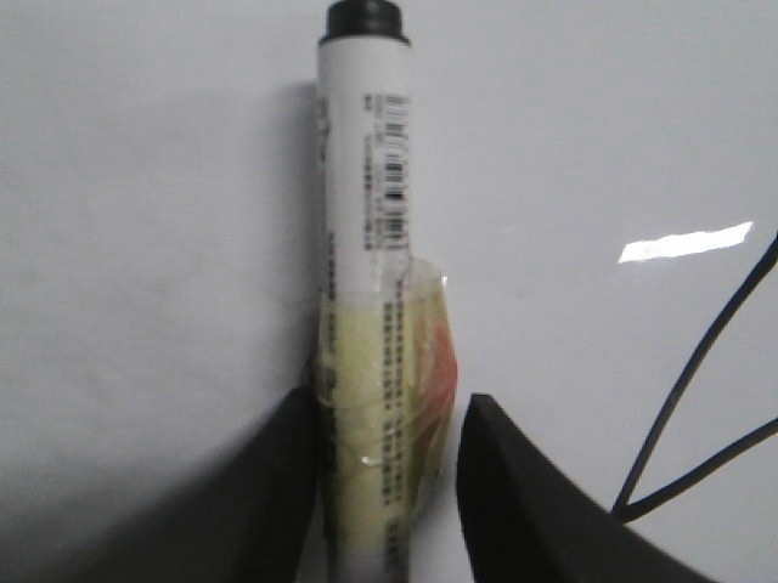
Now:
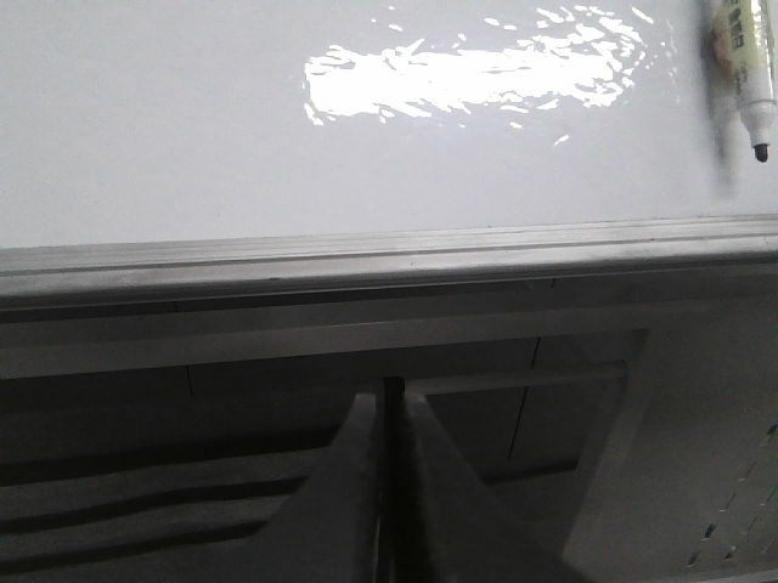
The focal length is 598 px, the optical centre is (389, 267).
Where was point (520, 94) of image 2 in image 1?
out of view
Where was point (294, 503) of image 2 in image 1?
on the gripper
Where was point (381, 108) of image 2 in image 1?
out of view
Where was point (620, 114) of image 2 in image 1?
out of view
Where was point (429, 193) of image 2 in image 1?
out of view
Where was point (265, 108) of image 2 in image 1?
out of view
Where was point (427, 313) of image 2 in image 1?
out of view
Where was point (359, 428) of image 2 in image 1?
on the gripper
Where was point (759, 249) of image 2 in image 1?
out of view
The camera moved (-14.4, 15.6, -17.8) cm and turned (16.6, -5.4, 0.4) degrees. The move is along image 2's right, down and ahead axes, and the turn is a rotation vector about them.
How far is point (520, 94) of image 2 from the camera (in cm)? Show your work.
Match in image 1: out of view, so can't triangulate
Estimated depth ≈ 26.3 cm
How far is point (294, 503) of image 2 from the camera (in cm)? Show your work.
Match in image 1: it moves with the camera, so can't triangulate
Estimated depth ≈ 7.6 cm
